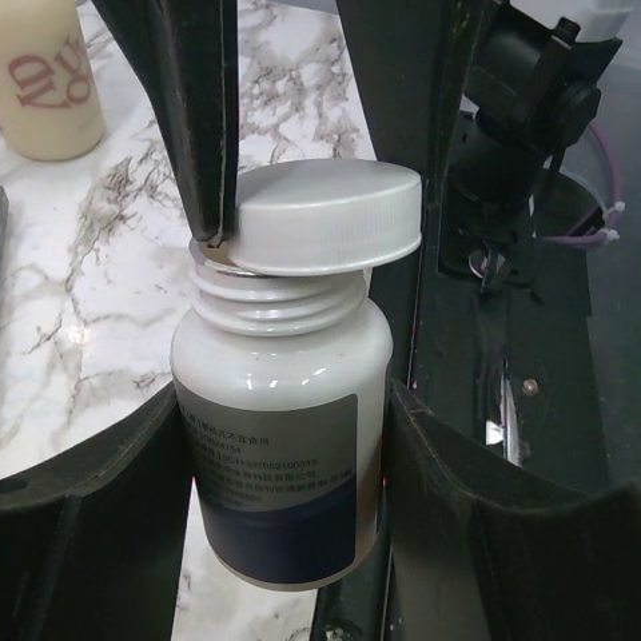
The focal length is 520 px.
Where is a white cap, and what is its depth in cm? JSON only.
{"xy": [331, 214], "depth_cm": 8.4}
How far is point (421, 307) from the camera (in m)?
0.368
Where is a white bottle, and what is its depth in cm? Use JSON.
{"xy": [281, 357], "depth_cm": 10.0}
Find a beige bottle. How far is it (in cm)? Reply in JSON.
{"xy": [23, 46], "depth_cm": 32.9}
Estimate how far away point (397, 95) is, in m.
0.093
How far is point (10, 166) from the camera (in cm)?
39.8
